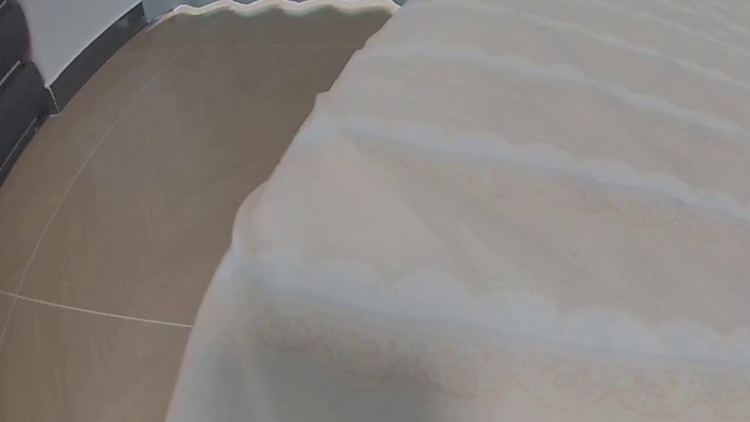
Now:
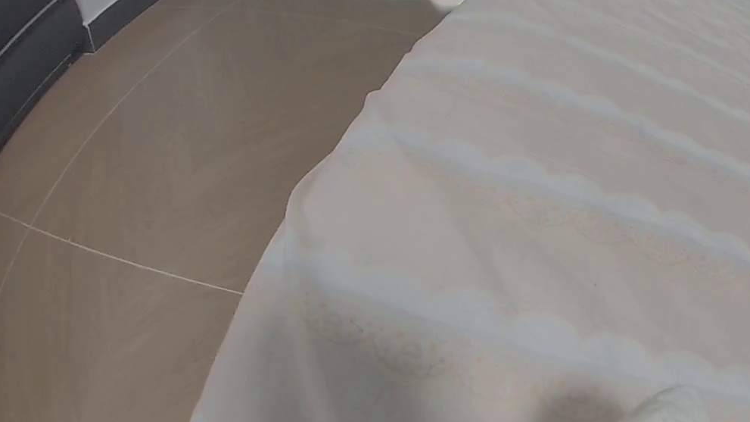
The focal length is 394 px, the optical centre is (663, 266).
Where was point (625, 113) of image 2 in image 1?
[591, 79]
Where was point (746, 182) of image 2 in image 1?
[729, 138]
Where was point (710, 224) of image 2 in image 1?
[695, 182]
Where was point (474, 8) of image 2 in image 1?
out of view
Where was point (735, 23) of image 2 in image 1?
out of view
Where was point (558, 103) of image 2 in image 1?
[517, 76]
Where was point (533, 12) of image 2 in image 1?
out of view
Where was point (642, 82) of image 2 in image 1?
[607, 49]
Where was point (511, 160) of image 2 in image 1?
[470, 136]
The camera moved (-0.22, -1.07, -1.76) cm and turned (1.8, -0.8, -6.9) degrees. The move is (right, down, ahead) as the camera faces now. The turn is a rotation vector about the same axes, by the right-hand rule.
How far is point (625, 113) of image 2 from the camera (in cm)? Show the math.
In image 1: (591, 79)
Lens distortion: too large to triangulate
Depth ≈ 23.8 cm
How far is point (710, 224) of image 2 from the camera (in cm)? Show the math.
In image 1: (695, 182)
Lens distortion: small
Without the rotation = (695, 182) rotated by (-1.8, 0.8, 6.9) degrees = (709, 199)
Parallax in y = 199 − 224 = -25 px
Pixels from centre = 199 − 266 = -67 px
Depth = (focal length × move down − pixels from centre × move ahead) ÷ parallax = (394 × (-1.07) − (-67) × (-1.76)) ÷ (-25) = (-421.58 − 117.92) ÷ (-25) = -539.5 ÷ (-25) = 21.6 cm
